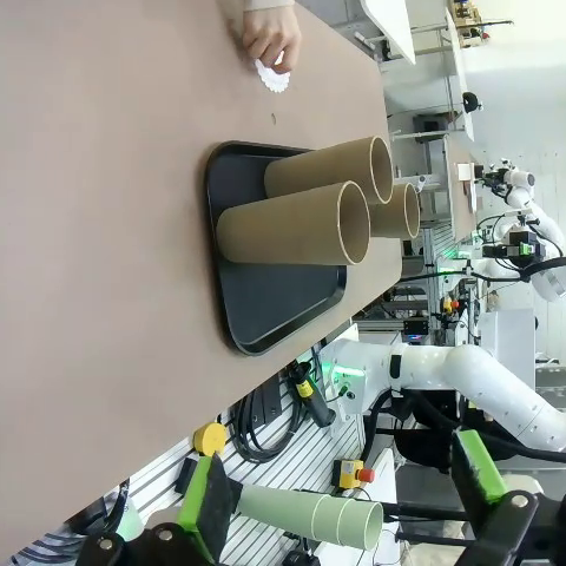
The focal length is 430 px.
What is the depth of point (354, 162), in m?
0.490
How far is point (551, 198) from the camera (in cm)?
494.0
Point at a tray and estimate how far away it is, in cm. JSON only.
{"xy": [267, 301], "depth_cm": 55.6}
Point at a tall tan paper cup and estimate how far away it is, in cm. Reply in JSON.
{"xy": [361, 162], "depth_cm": 48.6}
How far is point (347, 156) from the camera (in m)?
0.493
